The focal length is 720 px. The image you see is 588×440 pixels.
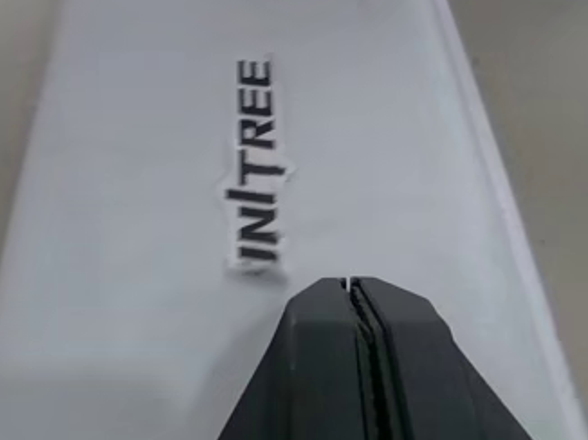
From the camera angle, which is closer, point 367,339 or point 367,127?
point 367,339

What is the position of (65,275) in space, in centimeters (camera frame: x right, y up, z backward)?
(-3.6, -0.9, -11.3)

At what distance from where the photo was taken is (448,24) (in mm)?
146

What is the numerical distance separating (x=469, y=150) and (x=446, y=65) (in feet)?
0.070

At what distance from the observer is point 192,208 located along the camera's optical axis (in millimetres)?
118

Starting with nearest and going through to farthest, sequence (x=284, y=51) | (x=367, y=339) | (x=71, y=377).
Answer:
1. (x=367, y=339)
2. (x=71, y=377)
3. (x=284, y=51)

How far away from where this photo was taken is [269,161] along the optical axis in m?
0.122

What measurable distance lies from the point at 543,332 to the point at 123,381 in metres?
0.063

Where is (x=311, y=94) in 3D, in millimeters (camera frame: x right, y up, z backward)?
(3, 23, -131)

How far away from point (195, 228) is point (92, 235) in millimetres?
17

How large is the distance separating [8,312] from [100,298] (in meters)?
0.016

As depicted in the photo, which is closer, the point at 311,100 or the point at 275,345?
the point at 275,345

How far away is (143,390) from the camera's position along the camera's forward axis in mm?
100

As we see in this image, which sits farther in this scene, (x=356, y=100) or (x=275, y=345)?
(x=356, y=100)

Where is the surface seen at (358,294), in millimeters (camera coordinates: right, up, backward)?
(8, -9, -87)

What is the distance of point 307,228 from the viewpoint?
0.113 meters

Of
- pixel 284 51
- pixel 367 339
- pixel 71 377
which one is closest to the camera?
pixel 367 339

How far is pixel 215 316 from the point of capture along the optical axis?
0.105 metres

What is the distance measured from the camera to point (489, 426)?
0.066 metres

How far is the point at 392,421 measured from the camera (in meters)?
0.065

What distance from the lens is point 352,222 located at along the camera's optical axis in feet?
0.374

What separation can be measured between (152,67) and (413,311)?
3.15 inches

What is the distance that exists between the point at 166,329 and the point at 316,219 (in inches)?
1.15
